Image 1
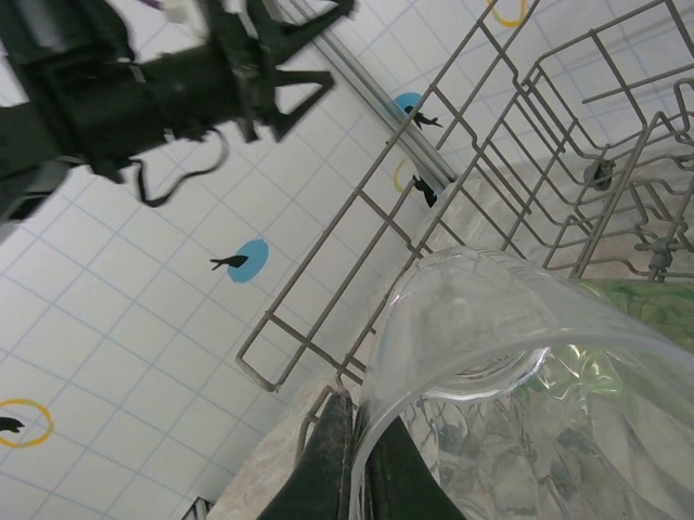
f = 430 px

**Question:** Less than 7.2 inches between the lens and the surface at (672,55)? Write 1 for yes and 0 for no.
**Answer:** 0

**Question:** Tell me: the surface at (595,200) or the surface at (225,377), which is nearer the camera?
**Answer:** the surface at (595,200)

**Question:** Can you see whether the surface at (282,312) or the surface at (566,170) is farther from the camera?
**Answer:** the surface at (282,312)

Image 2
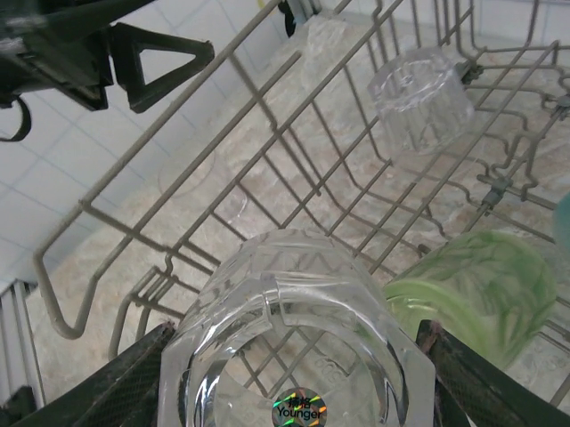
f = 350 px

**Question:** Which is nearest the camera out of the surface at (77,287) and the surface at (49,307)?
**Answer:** the surface at (49,307)

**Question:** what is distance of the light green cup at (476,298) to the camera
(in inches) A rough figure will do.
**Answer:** 7 inches

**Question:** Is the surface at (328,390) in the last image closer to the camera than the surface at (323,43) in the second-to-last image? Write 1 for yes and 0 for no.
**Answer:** 1

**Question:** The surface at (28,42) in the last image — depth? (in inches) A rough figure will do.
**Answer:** 7 inches

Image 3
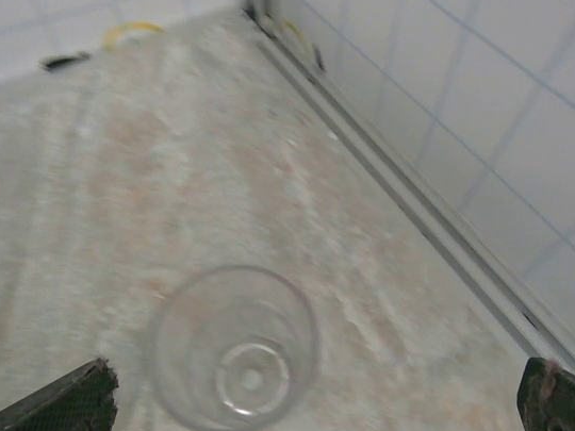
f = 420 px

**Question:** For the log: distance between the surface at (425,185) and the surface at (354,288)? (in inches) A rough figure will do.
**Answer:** 5 inches

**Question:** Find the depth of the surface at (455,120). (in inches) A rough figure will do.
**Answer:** 13 inches

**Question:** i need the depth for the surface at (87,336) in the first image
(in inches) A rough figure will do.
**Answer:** 24 inches

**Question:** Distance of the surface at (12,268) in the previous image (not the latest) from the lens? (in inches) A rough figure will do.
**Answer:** 23 inches

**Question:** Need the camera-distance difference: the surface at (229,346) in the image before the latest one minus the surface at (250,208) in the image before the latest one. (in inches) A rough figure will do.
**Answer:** -15 inches

